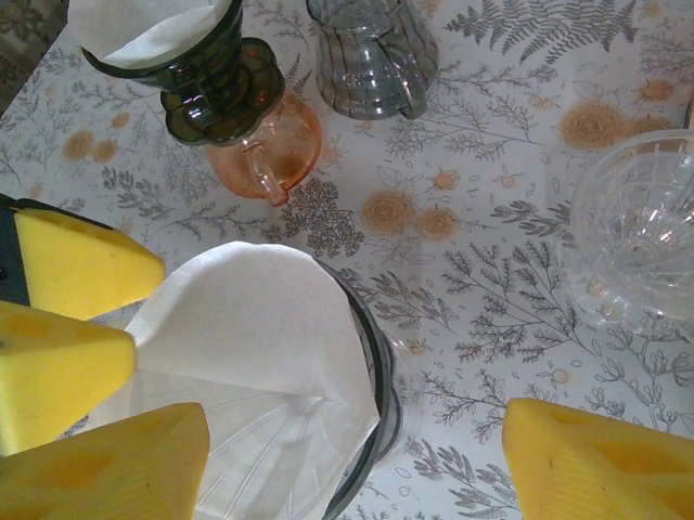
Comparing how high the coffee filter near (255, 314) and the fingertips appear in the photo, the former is higher.
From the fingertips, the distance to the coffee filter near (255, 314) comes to 4 inches.
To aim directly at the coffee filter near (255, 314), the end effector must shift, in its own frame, down.
